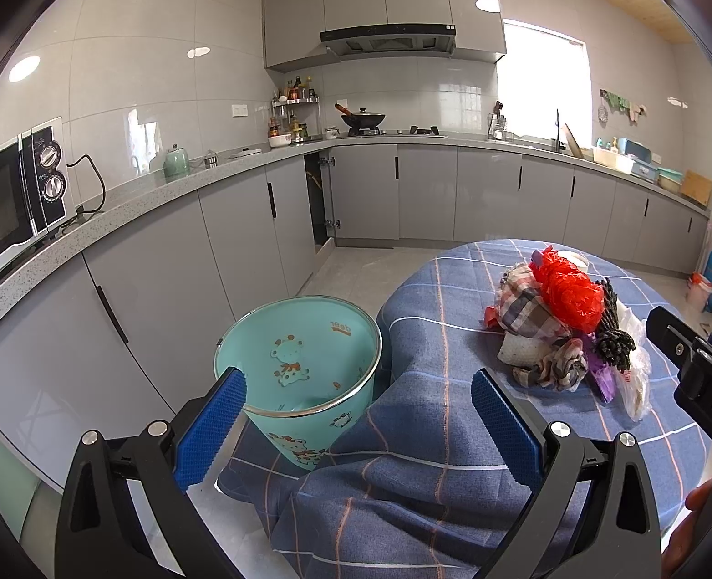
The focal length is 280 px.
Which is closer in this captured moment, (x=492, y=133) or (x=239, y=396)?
(x=239, y=396)

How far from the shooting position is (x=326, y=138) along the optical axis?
5.914 ft

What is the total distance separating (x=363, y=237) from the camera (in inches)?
77.64

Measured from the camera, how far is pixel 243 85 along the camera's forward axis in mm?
1441

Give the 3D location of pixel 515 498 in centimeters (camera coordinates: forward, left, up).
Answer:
(14.4, -12.1, -15.9)

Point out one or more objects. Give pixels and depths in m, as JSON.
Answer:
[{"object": "teal wastebasket", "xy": [298, 357], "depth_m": 0.481}, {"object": "blue checked tablecloth", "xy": [430, 339], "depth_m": 0.298}, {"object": "tiled floor", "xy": [358, 275], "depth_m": 1.689}]

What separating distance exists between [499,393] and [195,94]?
176.0 cm

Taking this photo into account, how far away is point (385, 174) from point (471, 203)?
59.5 centimetres

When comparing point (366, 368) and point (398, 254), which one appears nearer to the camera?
point (366, 368)

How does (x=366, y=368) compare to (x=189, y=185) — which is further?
(x=189, y=185)

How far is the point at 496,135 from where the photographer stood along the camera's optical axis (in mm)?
1792

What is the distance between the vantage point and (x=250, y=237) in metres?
0.970

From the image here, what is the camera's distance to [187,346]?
684mm

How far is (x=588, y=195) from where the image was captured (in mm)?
1377

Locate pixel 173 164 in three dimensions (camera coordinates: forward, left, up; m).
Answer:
(0.999, 0.841, 0.578)

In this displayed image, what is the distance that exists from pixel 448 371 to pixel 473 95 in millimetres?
2321

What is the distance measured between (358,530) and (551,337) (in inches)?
10.20

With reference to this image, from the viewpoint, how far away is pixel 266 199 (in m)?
1.040
